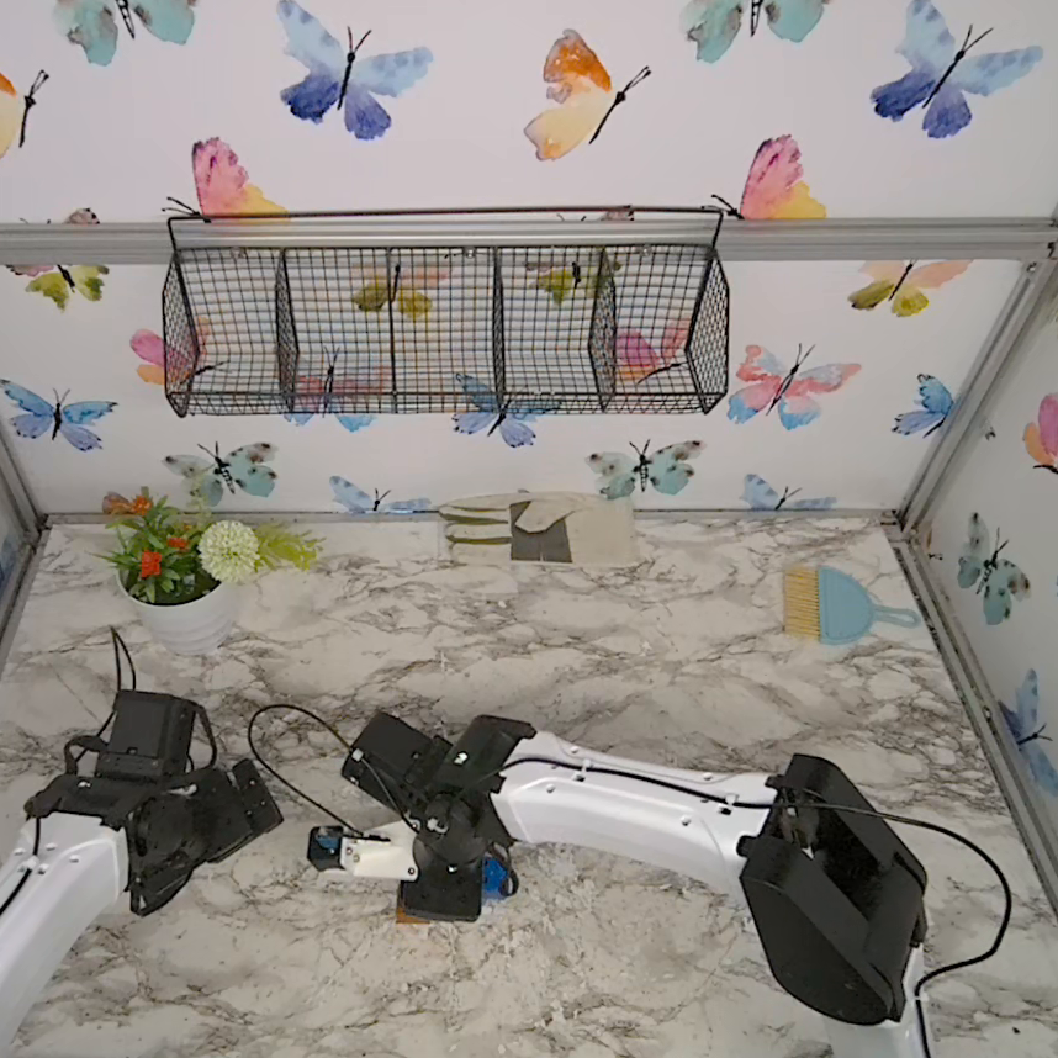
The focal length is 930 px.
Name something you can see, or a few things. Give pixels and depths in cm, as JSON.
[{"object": "blue dustpan brush", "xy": [826, 606], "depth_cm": 113.8}, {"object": "potted flower plant", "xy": [178, 571], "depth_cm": 98.0}]
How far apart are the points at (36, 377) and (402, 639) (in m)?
0.54
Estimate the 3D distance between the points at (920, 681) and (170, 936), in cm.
86.4
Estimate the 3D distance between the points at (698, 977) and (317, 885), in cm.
37.1
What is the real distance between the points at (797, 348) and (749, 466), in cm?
17.9
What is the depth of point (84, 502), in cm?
124.8
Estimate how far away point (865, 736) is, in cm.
102.2
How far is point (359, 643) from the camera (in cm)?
111.1
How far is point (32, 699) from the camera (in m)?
1.06
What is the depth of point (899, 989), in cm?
51.0
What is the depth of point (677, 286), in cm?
97.5
